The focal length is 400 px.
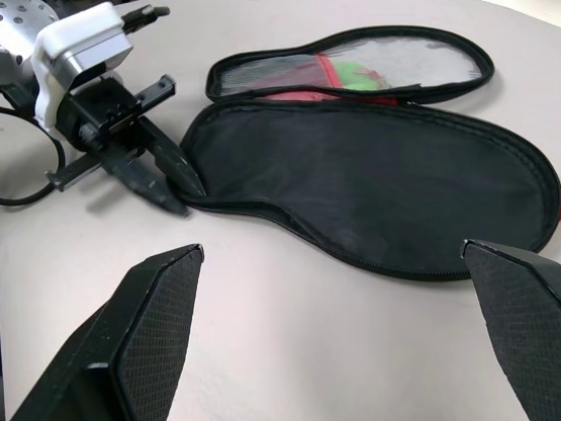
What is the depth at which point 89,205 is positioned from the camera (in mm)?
304

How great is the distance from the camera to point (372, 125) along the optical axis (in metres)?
0.32

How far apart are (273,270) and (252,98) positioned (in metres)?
0.17

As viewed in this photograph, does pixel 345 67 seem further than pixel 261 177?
Yes

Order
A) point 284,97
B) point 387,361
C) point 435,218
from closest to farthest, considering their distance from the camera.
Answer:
1. point 387,361
2. point 435,218
3. point 284,97

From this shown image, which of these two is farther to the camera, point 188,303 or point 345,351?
point 345,351

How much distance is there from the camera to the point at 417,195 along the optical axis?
10.62 inches

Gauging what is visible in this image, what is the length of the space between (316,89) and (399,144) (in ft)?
0.30

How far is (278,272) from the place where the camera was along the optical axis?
244 mm

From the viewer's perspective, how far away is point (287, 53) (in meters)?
0.44

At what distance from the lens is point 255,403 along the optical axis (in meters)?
0.19

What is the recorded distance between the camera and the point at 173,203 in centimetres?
28.3

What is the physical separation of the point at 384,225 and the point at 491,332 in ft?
0.55

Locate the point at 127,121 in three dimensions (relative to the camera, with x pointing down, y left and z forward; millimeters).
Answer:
(-61, 105, 279)

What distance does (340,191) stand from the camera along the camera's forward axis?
0.28m

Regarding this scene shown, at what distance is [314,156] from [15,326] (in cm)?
22.2

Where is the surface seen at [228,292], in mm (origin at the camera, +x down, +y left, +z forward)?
(49, 30, 237)

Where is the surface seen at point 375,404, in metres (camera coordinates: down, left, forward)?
(0.092, -0.045, 0.185)

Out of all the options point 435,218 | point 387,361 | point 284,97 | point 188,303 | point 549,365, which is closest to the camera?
point 549,365

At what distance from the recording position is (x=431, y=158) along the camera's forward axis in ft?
0.97

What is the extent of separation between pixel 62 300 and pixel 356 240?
185 mm

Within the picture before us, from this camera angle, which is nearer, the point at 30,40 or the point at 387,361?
the point at 387,361

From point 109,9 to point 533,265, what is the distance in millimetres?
257
